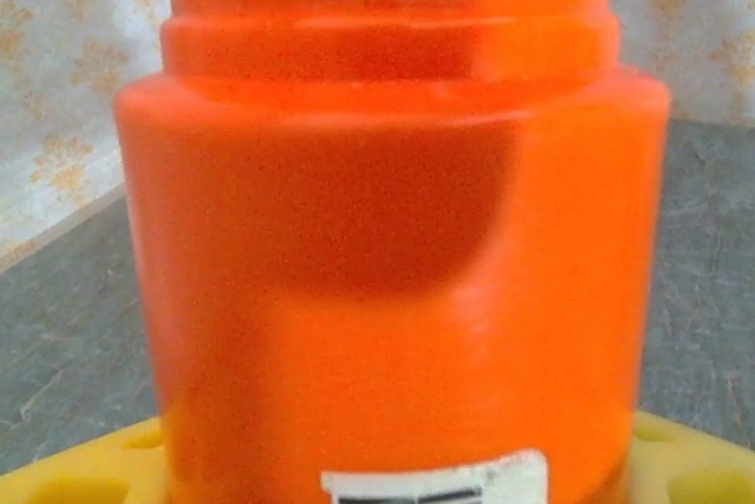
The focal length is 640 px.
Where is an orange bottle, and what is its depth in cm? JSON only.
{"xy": [392, 251], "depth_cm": 4.7}
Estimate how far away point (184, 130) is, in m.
0.049
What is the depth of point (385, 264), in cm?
4.7
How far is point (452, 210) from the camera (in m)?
0.047
